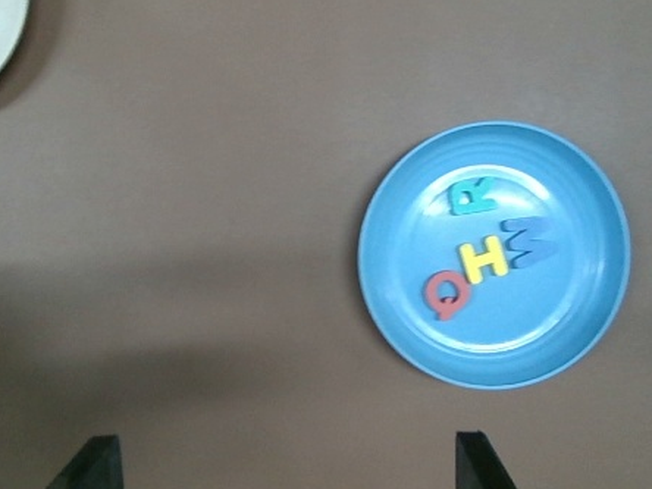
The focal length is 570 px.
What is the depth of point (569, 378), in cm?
44.4
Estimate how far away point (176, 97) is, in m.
0.442
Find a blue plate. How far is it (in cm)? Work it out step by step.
Pixel: (495, 250)
Endpoints: (359, 255), (629, 255)
Size in pixels = 629 − 359 = 270 px
True size ≈ 19.9 cm
Distance = focal length × true size / size in pixels = 570 × 19.9 / 270 = 42.0 cm
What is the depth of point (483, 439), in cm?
14.0
